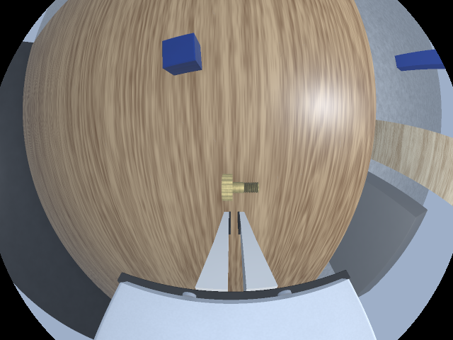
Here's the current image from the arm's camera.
(1) Along the approach direction, how far is the cube past the fingertips?
Solution: 4.5 cm
(2) how much left or right till im lined up with the cube
Solution: 4.6 cm left
(3) How far forward until the jaws are level with the bolt?
Solution: 5.4 cm
(4) What's the horizontal offset of the bolt from the tool tip in this view?
Solution: 0.3 cm right
(5) Does the robot need to move its hand up or down, as its camera sees things, to point at point x=277, y=259?
Solution: Down
